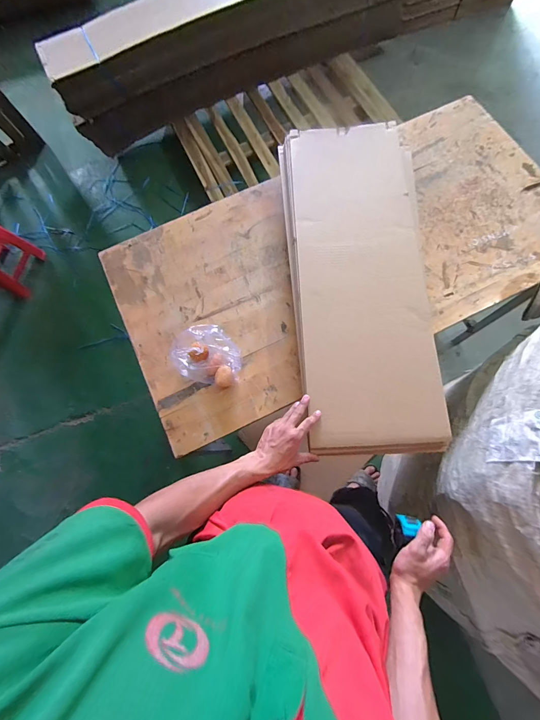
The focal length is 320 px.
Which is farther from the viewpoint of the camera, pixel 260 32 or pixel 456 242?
pixel 260 32

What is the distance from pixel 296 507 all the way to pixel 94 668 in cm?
34.3

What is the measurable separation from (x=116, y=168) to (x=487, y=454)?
7.055 ft

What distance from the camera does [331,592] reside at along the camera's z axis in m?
0.35

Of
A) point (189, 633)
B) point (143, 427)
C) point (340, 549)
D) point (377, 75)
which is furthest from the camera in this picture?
point (377, 75)

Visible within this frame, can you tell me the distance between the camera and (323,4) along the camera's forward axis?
1620mm

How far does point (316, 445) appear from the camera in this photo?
0.65m

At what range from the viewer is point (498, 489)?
0.60 meters

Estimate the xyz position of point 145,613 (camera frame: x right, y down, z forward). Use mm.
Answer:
(-90, 183, 231)

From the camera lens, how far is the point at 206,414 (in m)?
0.75

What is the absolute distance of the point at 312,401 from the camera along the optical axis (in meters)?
0.67

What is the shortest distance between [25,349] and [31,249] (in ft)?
1.64

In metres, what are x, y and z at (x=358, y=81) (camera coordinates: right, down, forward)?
(0.479, -1.502, 1.735)

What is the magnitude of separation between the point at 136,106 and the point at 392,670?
90.81 inches

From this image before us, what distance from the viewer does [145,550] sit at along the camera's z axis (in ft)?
1.11

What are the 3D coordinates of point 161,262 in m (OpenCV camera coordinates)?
(-0.291, -0.261, 0.859)

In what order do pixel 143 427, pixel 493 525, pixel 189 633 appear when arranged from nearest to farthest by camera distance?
1. pixel 189 633
2. pixel 493 525
3. pixel 143 427

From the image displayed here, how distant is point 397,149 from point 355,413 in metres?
0.67

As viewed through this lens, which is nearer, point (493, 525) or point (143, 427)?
point (493, 525)

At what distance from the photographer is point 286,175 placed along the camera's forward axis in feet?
2.71

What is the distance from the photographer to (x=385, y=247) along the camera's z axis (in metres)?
0.74

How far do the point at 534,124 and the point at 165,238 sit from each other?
2182 mm
